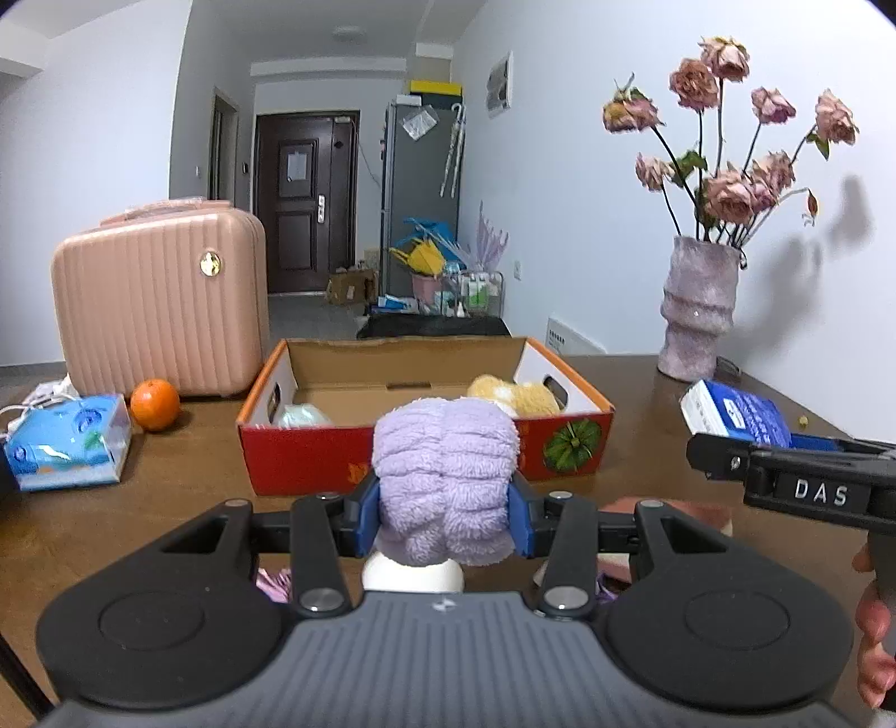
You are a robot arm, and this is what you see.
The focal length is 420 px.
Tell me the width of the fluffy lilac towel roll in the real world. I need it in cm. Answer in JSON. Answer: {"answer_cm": 4.2}
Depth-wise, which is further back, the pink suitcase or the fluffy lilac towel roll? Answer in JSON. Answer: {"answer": "pink suitcase"}
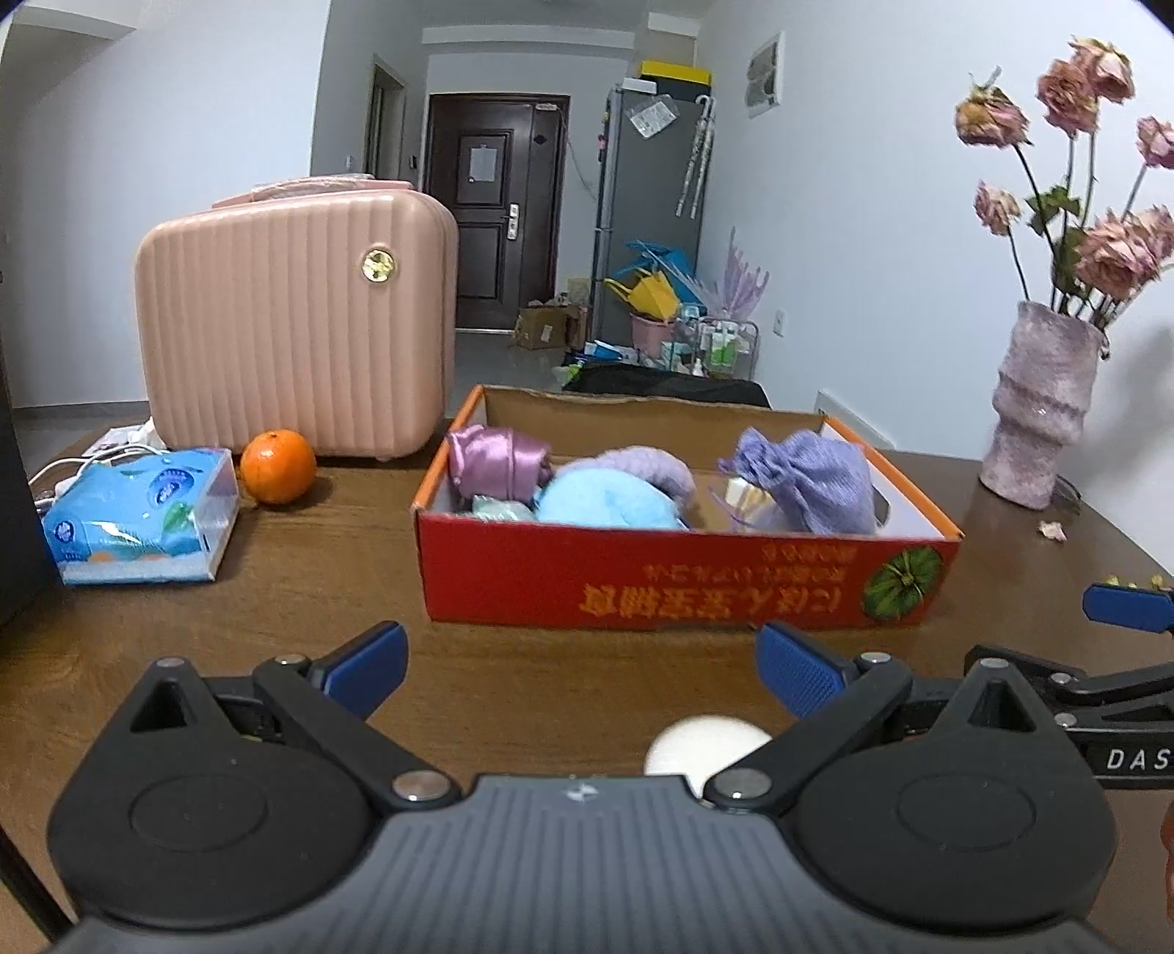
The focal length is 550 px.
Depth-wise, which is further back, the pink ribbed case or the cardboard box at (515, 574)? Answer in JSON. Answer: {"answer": "pink ribbed case"}
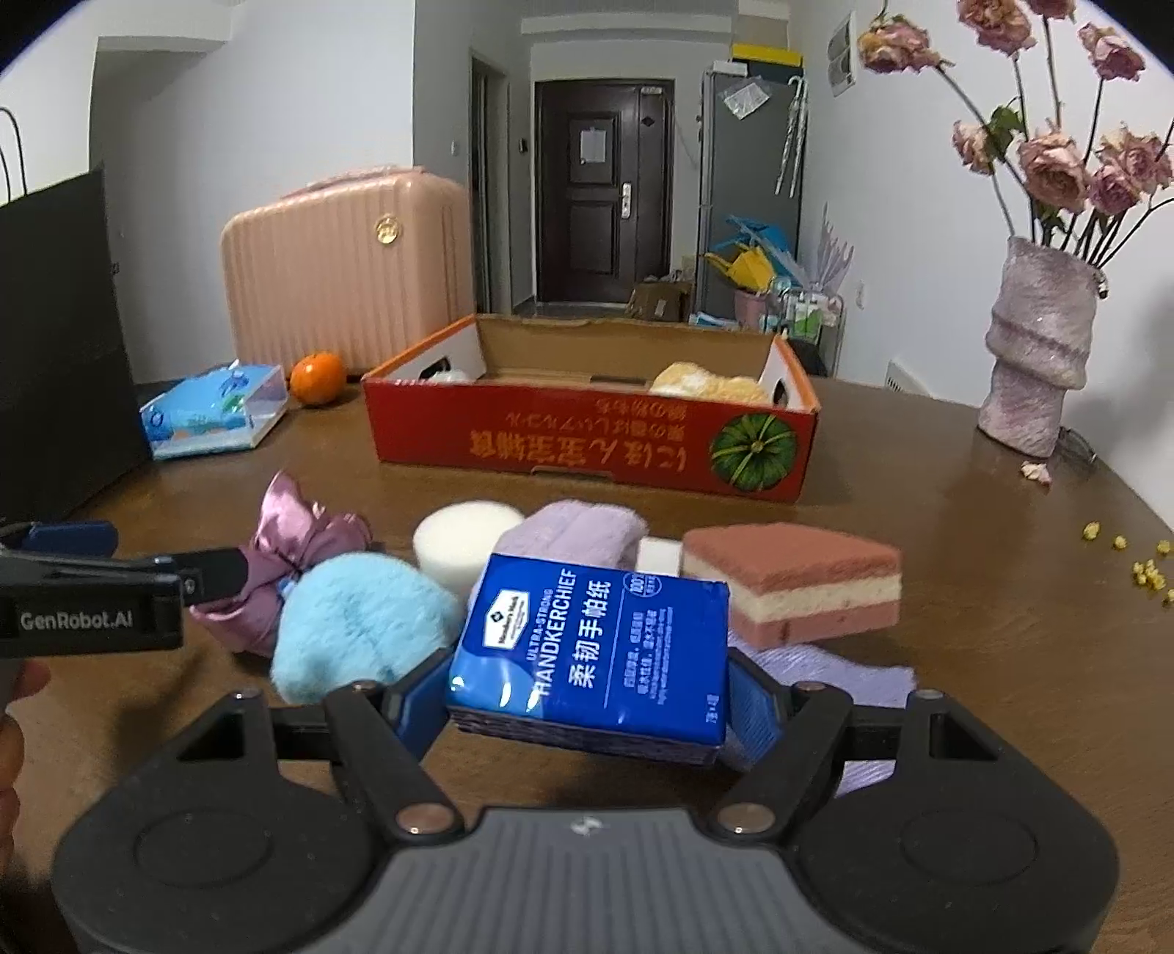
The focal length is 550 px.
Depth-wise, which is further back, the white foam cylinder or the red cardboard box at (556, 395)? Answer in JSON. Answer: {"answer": "red cardboard box"}
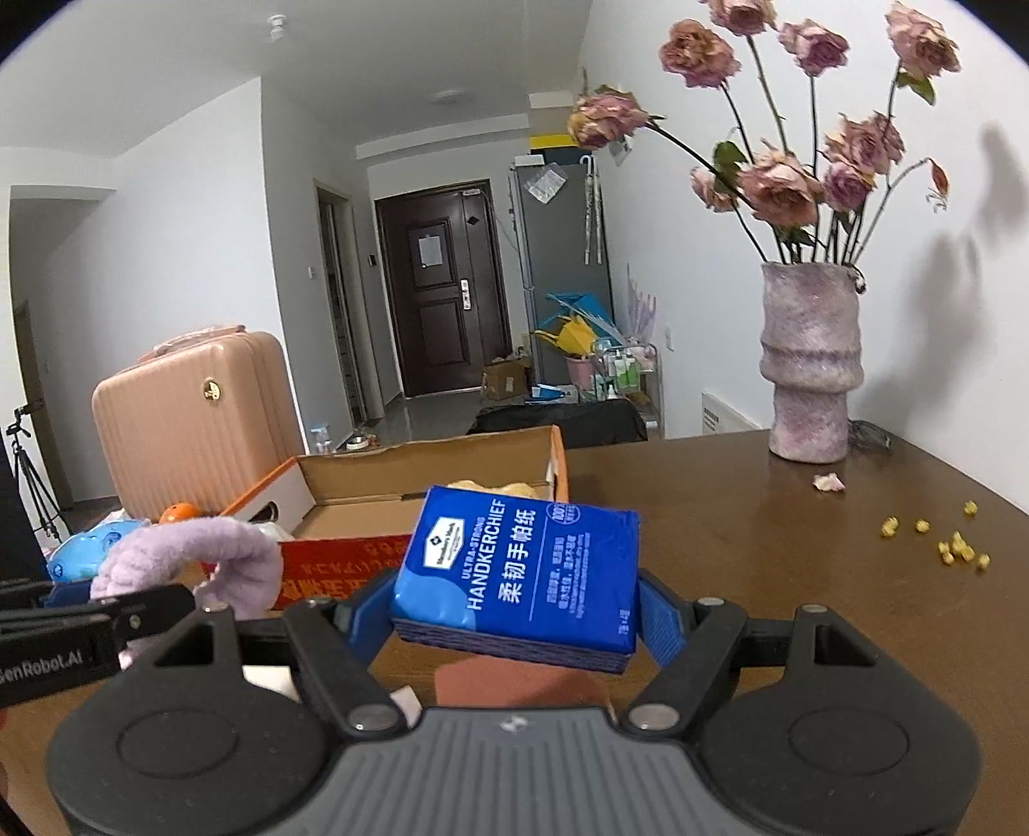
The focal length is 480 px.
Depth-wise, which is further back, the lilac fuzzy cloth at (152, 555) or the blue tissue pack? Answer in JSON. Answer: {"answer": "lilac fuzzy cloth"}
